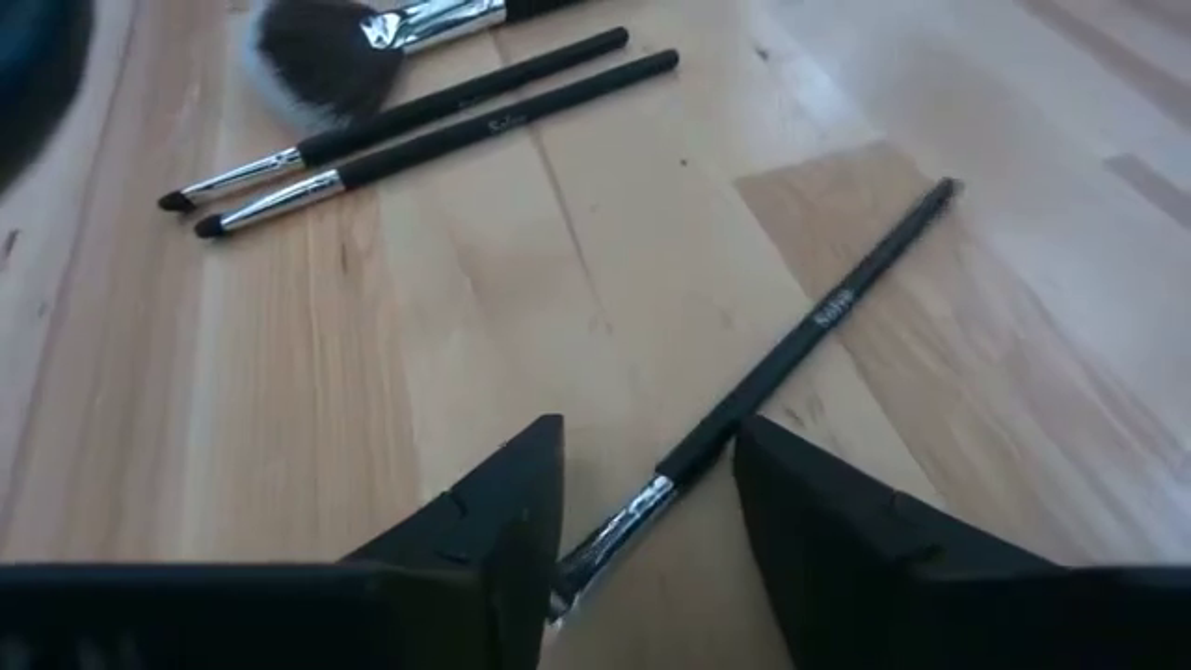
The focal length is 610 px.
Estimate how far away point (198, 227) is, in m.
0.127
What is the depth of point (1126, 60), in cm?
13.9
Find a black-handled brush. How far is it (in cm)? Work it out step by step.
Position in the image: (386, 160)
Edge pixels: (196, 233), (677, 53)
Size in the image = sqrt((677 - 196)^2 + (233 - 53)^2) = 514 px
True size: about 11.7 cm
Distance from the camera = focal length * true size / size in the image = 610 * 11.7 / 514 = 13.9 cm
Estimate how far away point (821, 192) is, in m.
0.123
